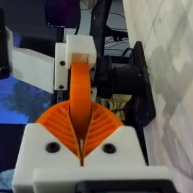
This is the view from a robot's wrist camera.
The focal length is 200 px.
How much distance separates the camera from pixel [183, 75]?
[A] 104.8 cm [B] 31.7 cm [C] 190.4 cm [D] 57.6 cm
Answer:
B
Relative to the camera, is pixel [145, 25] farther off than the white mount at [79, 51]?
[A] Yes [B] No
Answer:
A
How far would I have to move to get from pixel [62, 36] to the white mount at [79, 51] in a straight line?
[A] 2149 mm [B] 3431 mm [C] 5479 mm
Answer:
A
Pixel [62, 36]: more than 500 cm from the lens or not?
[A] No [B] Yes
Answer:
A
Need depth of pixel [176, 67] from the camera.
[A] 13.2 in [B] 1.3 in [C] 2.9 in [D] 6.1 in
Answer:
A
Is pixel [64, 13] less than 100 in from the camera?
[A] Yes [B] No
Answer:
A
